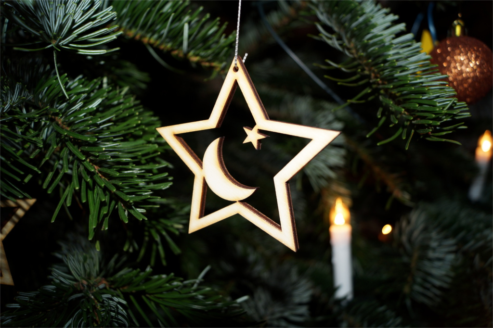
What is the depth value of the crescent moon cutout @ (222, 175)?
~0.172 m
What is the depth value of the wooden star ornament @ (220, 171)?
~0.173 m
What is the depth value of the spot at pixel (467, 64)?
~0.169 m
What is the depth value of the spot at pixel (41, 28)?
~0.146 m
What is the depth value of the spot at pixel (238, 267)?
~0.241 m
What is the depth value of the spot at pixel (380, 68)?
~0.162 m
